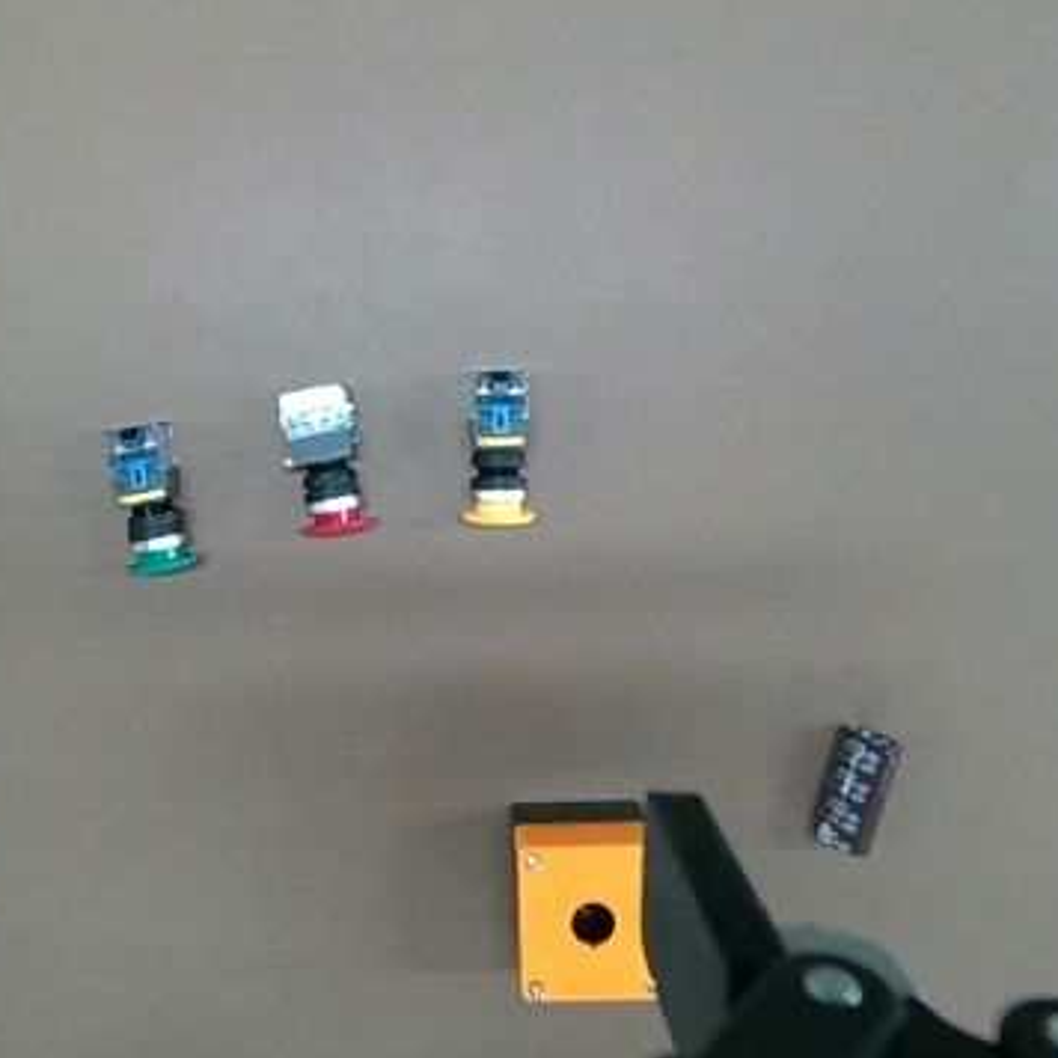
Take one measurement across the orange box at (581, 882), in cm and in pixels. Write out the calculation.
Physical size ≈ 9.5 cm
Endpoints: (578, 804), (586, 1000)
Size in the image = √((586 − 578)² + (1000 − 804)²) = 196 px
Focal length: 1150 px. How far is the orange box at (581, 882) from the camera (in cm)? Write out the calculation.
Distance from the camera = focal length × physical size ÷ size in the image = 1150 × 9.5 ÷ 196 = 55.7 cm
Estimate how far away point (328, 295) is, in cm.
62.5
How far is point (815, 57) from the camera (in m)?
0.613
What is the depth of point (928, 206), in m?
0.613
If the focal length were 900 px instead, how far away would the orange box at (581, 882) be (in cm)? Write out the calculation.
Distance from the camera = focal length × physical size ÷ size in the image = 900 × 9.5 ÷ 196 = 43.6 cm
